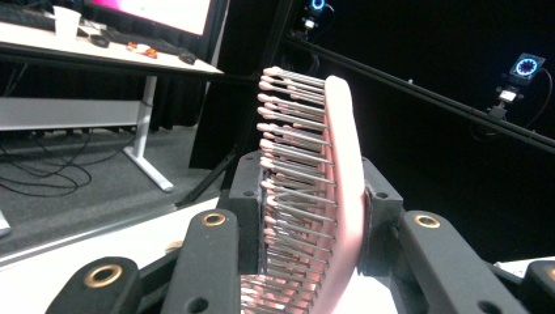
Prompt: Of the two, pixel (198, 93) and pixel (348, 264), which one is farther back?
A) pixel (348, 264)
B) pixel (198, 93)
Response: B) pixel (198, 93)

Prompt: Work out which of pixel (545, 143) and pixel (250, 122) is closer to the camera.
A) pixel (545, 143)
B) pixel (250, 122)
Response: A) pixel (545, 143)

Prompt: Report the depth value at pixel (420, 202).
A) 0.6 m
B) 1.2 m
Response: B) 1.2 m

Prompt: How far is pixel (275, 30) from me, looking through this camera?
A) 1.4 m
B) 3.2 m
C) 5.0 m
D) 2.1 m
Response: A) 1.4 m

